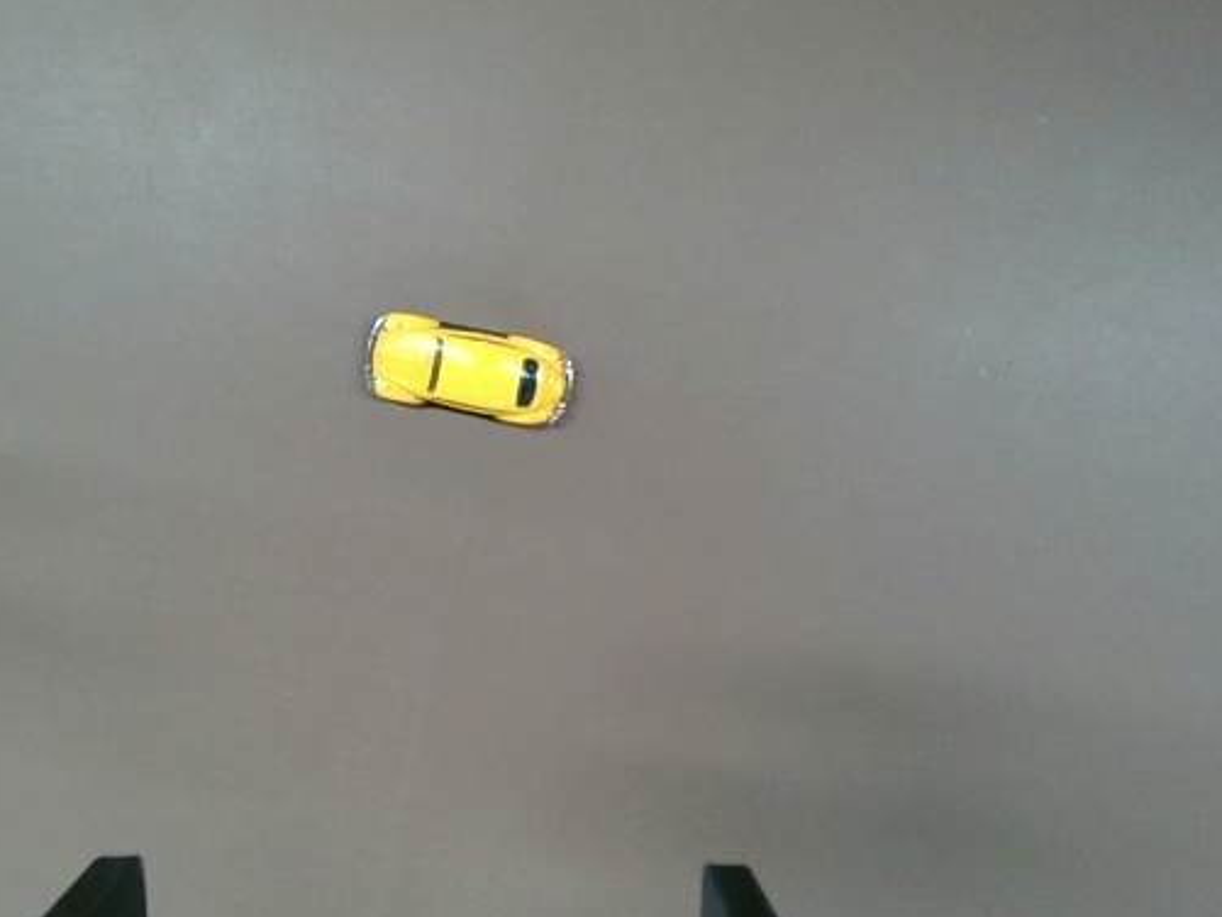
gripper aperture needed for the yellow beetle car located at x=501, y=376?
4.1 cm
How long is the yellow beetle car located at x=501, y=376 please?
11.1 cm
